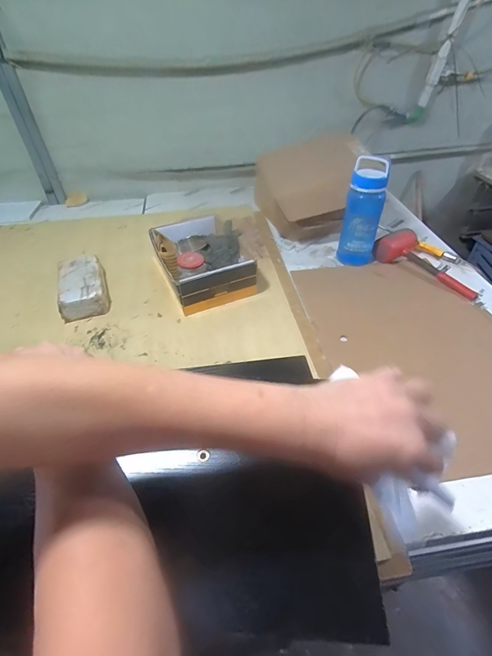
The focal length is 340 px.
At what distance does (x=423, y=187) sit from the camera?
164.4 cm

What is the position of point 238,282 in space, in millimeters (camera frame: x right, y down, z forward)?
(-19, -119, 874)

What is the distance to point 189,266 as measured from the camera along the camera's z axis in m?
0.854

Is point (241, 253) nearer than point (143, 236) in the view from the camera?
Yes

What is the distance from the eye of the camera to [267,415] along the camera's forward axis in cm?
23.1

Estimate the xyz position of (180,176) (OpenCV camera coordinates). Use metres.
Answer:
(-0.309, -0.714, 1.590)

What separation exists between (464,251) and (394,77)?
1010mm

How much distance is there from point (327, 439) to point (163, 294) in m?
0.791

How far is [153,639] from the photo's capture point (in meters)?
0.178

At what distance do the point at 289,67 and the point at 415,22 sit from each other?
0.491 m

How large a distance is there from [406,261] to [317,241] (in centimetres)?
29.1

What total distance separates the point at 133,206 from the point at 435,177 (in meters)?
1.430

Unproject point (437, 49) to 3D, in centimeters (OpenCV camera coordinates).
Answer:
(70.4, -102.2, 123.7)

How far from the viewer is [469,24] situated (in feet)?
3.857

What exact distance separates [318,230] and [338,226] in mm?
69

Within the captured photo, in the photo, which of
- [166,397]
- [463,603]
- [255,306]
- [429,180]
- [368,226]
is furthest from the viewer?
[429,180]

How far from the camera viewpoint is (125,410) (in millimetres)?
206

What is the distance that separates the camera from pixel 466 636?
1054mm

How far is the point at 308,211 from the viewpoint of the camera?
1.022 m

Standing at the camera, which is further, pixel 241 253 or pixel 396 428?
pixel 241 253

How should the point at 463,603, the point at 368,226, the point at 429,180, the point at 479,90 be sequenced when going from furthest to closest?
the point at 429,180, the point at 479,90, the point at 463,603, the point at 368,226

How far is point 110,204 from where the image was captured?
5.125ft

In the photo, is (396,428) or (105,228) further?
(105,228)
